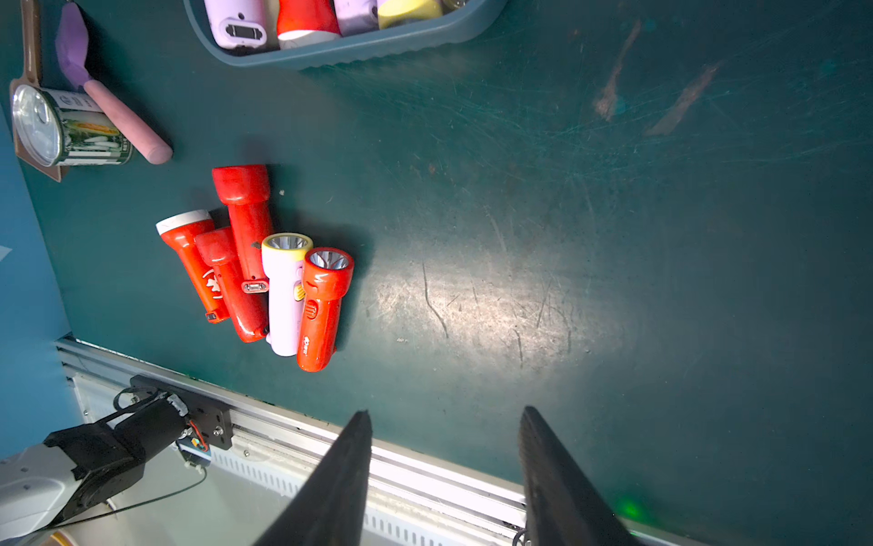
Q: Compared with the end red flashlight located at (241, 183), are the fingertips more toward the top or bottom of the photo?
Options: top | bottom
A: bottom
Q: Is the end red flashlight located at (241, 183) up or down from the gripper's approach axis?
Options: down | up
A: up
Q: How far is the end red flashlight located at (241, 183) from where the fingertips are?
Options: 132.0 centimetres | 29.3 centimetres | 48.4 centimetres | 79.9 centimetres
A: 29.3 centimetres
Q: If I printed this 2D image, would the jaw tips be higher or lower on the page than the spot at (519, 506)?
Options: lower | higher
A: higher
